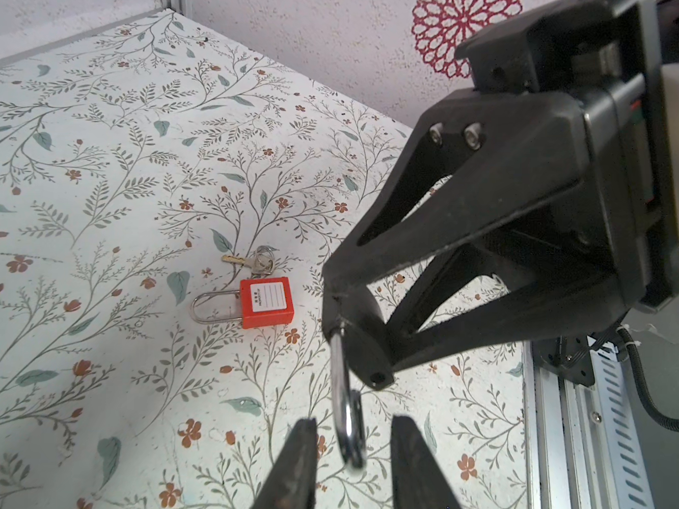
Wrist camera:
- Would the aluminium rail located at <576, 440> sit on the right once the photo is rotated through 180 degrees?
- No.
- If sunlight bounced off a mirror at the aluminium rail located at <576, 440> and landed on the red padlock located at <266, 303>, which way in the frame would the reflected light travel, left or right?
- Left.
